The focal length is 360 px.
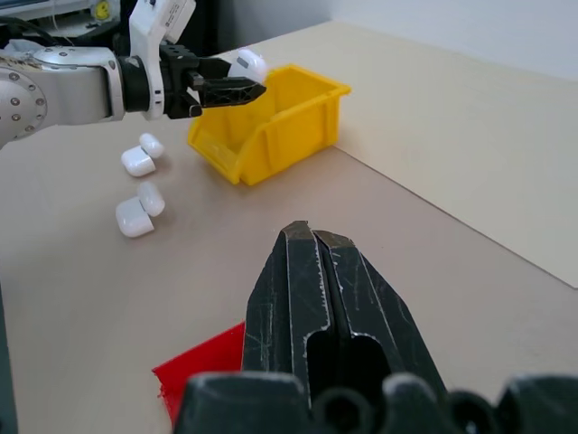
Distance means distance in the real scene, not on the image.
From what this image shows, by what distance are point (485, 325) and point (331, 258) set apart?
0.835 ft

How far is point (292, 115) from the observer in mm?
379

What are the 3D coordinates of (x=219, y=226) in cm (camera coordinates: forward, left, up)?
(36.5, 6.7, -1.0)

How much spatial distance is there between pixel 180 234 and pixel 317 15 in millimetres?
784

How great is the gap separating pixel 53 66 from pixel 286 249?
0.297 metres

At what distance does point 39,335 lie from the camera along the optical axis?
289 mm

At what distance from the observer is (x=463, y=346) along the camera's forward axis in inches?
10.17

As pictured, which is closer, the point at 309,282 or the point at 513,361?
the point at 309,282

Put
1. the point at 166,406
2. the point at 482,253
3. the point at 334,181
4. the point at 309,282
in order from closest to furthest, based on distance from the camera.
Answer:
the point at 309,282 < the point at 166,406 < the point at 482,253 < the point at 334,181

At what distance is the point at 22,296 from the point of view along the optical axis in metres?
0.319

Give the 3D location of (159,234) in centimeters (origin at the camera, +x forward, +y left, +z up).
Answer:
(36.2, 12.8, -1.9)

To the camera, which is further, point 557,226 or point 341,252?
point 557,226

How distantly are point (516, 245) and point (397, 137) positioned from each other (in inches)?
8.10

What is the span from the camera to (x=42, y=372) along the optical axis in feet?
0.873

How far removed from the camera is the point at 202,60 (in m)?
0.337

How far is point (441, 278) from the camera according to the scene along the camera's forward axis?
305 millimetres

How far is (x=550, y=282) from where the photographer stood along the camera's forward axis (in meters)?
0.292
